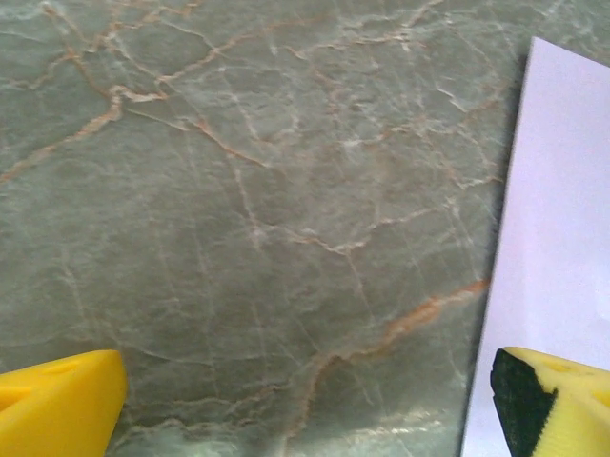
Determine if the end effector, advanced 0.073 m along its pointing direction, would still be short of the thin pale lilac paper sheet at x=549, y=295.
No
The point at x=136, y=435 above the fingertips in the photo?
No
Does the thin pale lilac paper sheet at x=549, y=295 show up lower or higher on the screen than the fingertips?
Higher
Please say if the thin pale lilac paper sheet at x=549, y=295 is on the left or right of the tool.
Right
